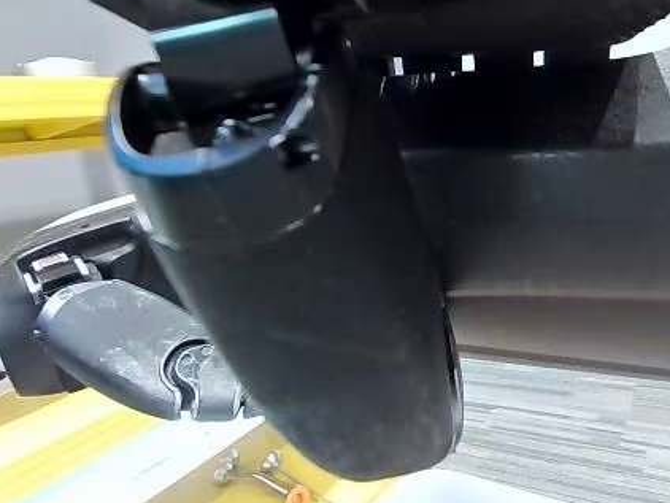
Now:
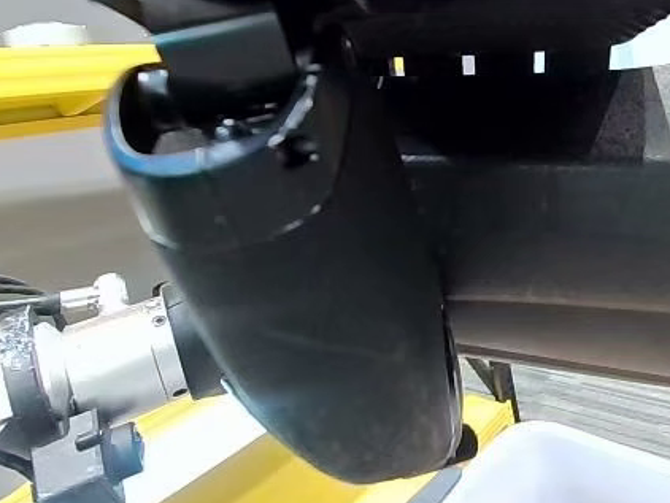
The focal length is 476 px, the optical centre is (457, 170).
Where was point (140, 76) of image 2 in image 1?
on the gripper
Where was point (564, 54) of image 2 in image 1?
on the gripper
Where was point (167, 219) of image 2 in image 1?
on the gripper
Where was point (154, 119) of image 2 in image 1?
on the gripper
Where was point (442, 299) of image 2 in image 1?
on the gripper
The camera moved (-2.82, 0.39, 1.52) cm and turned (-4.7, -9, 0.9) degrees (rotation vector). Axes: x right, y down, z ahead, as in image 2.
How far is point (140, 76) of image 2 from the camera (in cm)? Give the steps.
Same point in image 1: it moves with the camera, so can't triangulate
Estimated depth ≈ 6.9 cm
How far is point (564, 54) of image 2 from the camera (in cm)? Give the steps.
Same point in image 1: it moves with the camera, so can't triangulate
Estimated depth ≈ 10.0 cm
